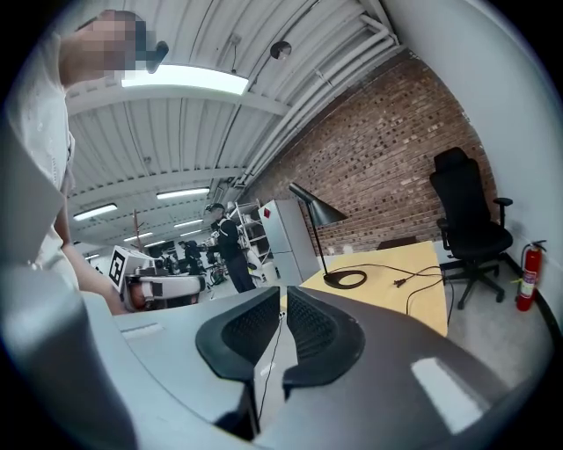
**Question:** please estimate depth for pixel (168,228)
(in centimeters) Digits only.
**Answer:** 446.3

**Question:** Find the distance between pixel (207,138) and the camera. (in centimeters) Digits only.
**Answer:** 189.1

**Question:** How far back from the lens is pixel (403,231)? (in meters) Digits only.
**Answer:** 1.253

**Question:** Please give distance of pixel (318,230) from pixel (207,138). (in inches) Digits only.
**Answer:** 99.1

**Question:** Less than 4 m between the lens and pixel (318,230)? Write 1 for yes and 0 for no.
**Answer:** 1

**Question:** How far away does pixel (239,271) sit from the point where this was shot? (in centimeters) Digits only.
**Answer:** 133.6

